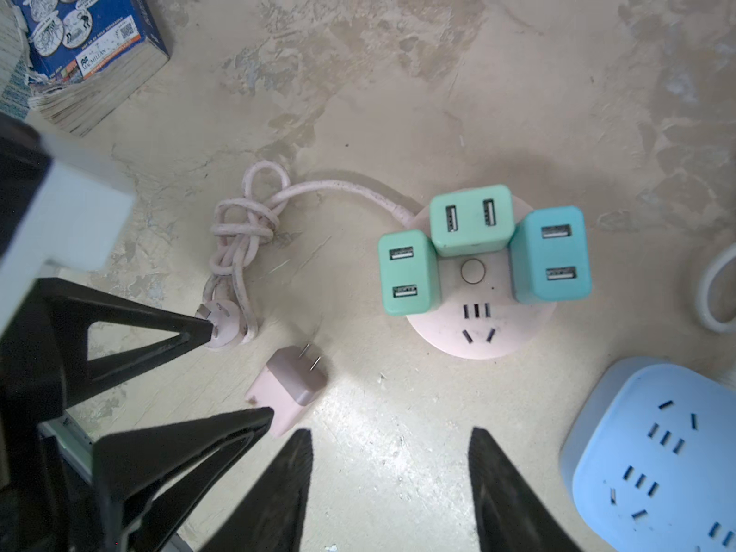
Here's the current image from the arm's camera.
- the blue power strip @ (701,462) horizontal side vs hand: right
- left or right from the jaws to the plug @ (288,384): left
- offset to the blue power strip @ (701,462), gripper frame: 15.9 cm to the right, 6.4 cm down, 3.8 cm forward
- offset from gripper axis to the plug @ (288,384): 6.9 cm to the left, 7.6 cm down
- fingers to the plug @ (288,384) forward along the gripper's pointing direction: 10.2 cm
